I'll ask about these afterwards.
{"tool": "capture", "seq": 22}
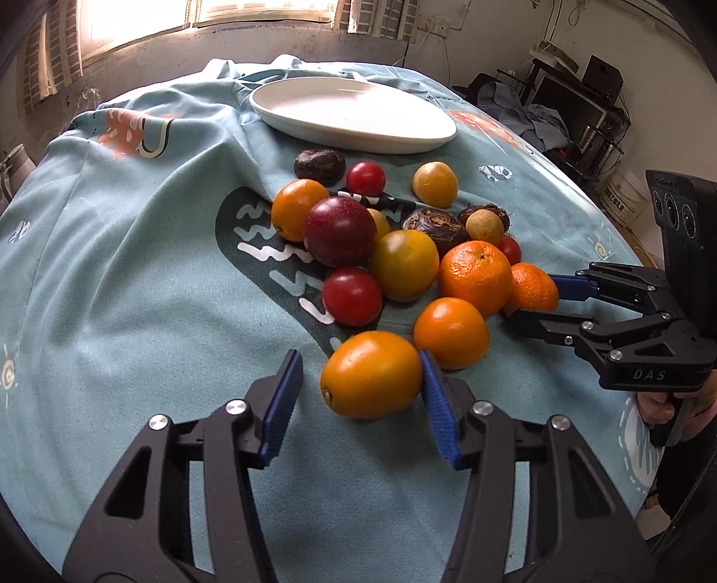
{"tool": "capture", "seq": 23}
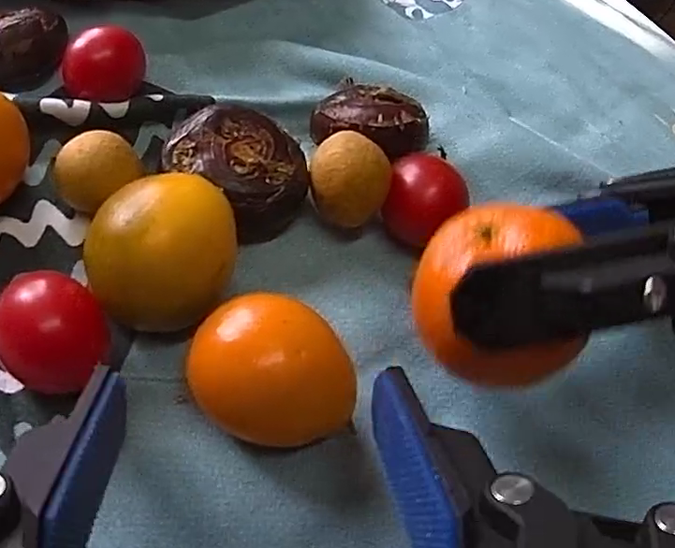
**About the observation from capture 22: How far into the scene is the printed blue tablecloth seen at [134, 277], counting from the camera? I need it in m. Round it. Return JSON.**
{"answer_m": 0.13}

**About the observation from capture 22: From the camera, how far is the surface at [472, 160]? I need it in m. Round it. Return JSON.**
{"answer_m": 0.30}

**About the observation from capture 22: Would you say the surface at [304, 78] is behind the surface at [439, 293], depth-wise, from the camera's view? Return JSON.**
{"answer": true}

